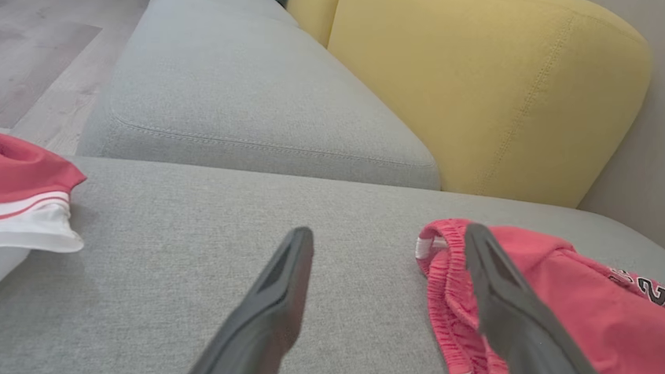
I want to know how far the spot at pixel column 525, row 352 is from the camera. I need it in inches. about 2.6 in
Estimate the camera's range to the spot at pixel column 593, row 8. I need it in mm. about 593 mm
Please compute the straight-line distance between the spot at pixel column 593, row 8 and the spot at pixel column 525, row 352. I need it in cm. about 73.9 cm
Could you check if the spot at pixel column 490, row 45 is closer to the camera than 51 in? yes
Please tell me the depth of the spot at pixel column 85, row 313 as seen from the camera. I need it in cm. about 21.2 cm
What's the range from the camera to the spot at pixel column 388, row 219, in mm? about 377 mm
